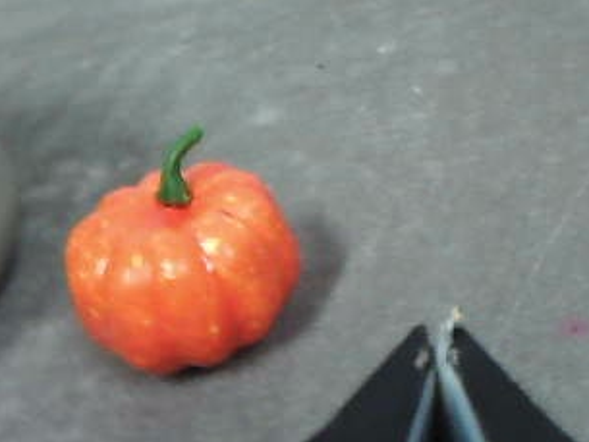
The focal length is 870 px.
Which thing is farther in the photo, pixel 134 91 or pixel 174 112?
pixel 134 91

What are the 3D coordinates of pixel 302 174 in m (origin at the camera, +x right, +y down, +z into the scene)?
(0.004, -0.022, 0.419)

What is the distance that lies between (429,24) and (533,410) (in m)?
0.448

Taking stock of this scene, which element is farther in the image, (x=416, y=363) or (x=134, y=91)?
(x=134, y=91)

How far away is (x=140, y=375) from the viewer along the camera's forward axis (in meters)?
0.338

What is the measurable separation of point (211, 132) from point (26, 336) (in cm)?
15.4

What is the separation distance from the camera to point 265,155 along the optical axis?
445 mm

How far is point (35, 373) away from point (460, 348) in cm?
26.9

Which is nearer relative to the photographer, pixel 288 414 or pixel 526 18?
pixel 288 414

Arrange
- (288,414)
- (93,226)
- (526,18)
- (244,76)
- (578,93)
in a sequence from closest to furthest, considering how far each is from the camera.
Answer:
(288,414) < (93,226) < (578,93) < (526,18) < (244,76)

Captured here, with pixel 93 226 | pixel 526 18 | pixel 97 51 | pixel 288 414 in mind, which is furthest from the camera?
pixel 97 51

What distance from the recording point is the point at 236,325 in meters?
0.311

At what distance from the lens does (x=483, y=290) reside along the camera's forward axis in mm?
316

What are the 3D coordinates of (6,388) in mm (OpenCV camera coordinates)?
(-106, 62, 354)

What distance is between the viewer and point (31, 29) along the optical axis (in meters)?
0.699

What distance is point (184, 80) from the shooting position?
1.799 feet

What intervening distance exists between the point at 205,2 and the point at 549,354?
0.453 meters

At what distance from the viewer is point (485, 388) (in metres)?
0.104

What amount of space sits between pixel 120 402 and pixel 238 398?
45 mm

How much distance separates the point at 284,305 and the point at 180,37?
12.43 inches

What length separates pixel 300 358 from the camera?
319mm

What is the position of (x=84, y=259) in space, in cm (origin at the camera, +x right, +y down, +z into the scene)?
(-7.1, 1.3, 31.8)

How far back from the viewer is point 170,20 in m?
0.643
